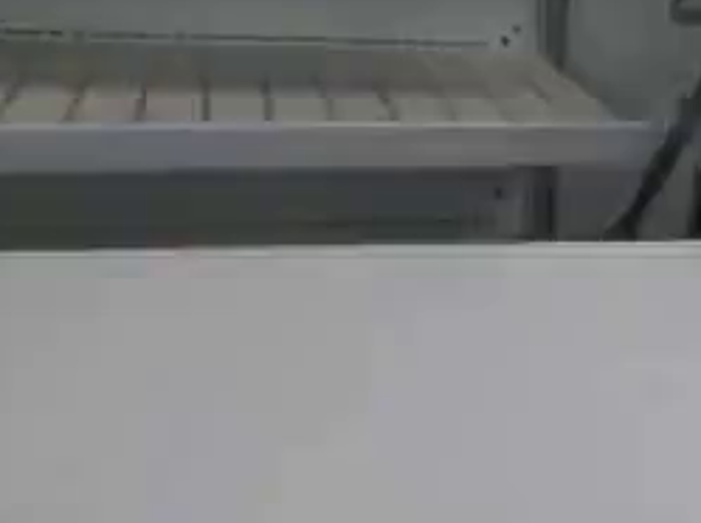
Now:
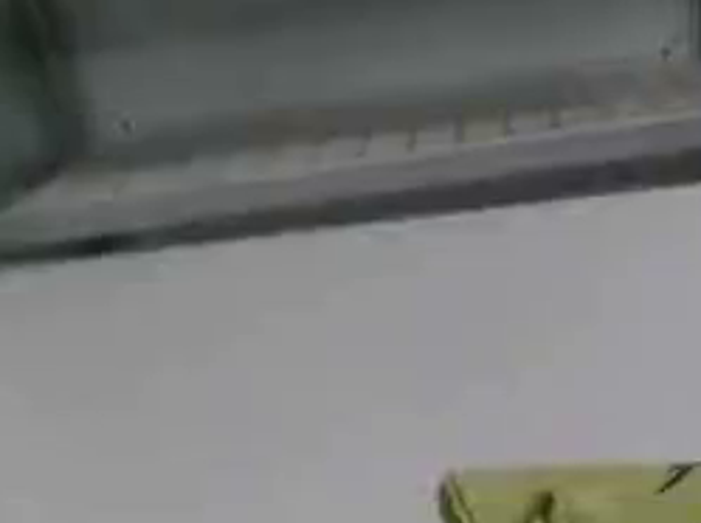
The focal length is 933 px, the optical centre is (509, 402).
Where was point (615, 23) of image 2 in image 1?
out of view
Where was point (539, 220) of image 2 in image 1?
[441, 279]
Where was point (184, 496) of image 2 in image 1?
out of view
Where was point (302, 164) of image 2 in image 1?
[54, 116]
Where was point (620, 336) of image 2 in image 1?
out of view
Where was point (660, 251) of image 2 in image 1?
[634, 359]
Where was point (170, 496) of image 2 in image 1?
out of view
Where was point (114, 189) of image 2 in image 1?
out of view
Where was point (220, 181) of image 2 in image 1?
out of view
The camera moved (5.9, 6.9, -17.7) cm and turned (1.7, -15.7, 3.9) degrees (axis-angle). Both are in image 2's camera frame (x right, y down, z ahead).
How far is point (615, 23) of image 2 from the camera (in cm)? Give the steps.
Match in image 1: out of view, so can't triangulate
Depth by eye ≈ 132.4 cm
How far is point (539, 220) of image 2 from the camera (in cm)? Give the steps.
Match in image 1: (441, 279)
Lens distortion: small
Corrected for the turn = (441, 279) rotated by (-1.7, 15.7, -3.9) degrees = (691, 302)
Disparity in x = 691 − 539 = 152 px
Pixels from centre = 691 − 509 = 182 px
Depth = (focal length × move right − pixels from centre × move ahead) / disparity = (933 × 5.9 − 182 × (-17.7)) / 152 = (5504.7 − (-3221.4)) / 152 = 8726.1 / 152 = 57.4 cm
